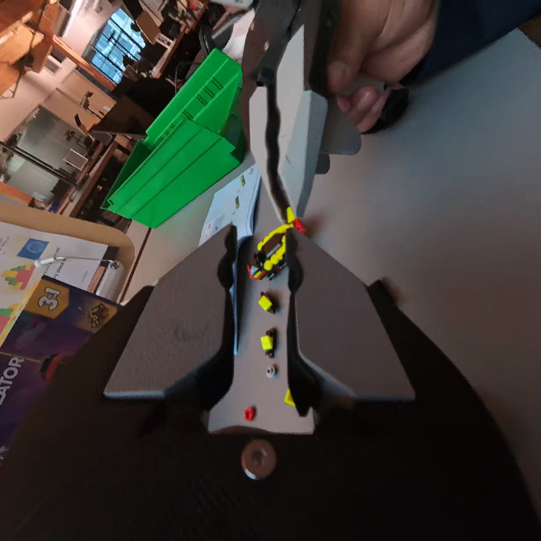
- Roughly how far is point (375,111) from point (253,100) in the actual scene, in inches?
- 3.6 in
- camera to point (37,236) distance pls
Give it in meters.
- 0.378 m
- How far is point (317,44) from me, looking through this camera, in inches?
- 5.6 in
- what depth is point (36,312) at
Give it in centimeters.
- 25.2 cm
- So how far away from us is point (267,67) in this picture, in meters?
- 0.188 m
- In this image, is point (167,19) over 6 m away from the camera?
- no
